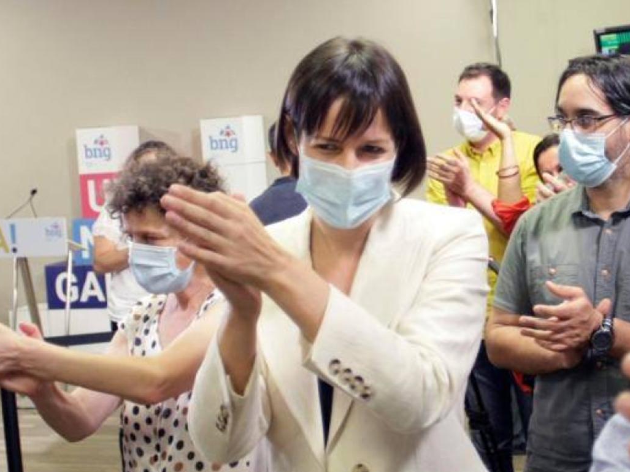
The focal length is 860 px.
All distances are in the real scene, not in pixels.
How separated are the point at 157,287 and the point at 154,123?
5.04 m

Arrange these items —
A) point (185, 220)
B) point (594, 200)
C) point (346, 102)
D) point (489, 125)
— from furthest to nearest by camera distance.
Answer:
point (489, 125), point (594, 200), point (346, 102), point (185, 220)

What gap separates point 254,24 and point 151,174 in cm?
479

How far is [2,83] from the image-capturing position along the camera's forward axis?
7.14 m

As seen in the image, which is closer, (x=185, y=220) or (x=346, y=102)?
(x=185, y=220)

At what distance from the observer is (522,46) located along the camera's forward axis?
580cm

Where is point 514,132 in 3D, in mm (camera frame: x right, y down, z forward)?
(909, -474, 3903)

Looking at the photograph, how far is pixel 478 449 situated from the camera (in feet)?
10.6

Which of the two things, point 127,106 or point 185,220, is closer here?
point 185,220

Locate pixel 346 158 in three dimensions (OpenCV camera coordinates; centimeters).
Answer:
(5, -12, 134)

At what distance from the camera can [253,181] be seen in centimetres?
631

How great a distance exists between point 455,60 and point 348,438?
516 cm

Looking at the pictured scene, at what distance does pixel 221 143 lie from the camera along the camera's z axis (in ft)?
21.0

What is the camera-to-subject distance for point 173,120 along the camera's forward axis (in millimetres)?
6762

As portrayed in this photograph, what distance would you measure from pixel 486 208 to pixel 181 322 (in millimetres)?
1699

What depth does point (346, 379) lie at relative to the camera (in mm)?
1101

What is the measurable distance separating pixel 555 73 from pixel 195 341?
15.4ft

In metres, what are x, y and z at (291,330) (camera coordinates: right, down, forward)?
(-0.04, 0.14, 1.30)

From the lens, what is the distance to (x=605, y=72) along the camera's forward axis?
208 cm

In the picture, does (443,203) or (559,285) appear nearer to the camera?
(559,285)

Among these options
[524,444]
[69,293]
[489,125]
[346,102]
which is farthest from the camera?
[69,293]

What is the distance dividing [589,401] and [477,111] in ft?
6.66

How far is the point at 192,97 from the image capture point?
6719mm
